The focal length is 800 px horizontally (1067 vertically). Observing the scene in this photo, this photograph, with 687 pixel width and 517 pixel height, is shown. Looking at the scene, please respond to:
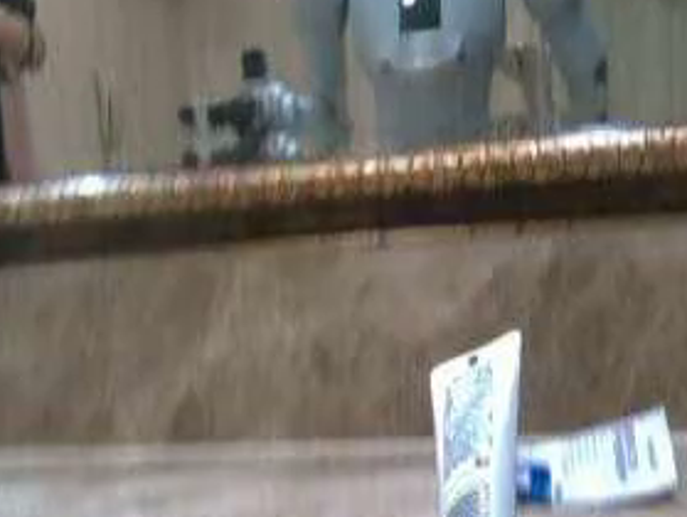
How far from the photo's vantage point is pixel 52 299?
725 mm

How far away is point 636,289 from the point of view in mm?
665

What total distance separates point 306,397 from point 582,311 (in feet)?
0.784

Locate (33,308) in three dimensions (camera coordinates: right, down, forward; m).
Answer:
(-0.267, 0.035, 0.731)

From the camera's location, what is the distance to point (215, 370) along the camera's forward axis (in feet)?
2.261

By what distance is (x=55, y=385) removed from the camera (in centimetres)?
73.1

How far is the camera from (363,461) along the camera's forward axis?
2.038 ft

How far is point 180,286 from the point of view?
692 millimetres

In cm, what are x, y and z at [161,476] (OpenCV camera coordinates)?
(-14.3, 13.1, 65.1)

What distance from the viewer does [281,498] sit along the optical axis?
1.924 ft

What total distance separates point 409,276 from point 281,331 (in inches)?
4.45

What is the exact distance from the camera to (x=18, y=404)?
74.3cm

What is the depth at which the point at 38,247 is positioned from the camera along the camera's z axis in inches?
28.41

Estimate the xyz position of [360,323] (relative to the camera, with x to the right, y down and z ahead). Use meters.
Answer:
(0.015, 0.041, 0.651)

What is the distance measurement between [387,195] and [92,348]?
0.925 ft
